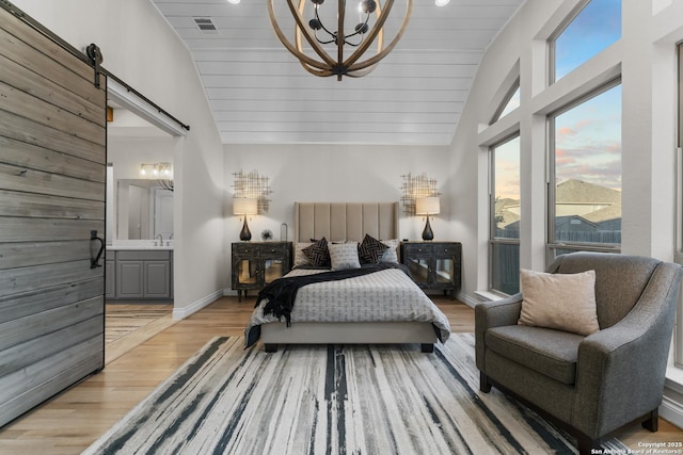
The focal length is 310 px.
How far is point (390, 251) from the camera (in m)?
4.45
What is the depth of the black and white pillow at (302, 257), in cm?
451.6
